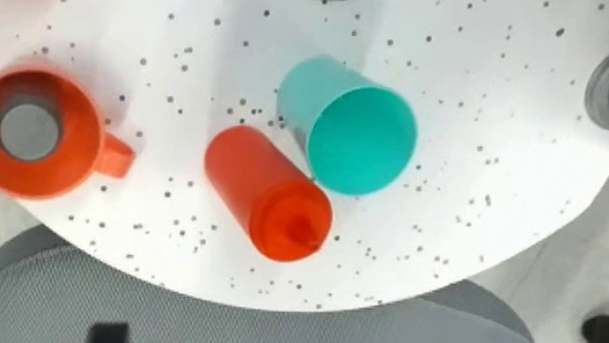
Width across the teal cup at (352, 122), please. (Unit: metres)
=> 0.045 metres.
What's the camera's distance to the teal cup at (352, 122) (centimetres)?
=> 34.5 centimetres.
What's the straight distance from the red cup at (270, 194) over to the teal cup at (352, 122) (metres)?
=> 0.047 metres.
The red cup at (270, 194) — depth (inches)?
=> 13.0 inches.
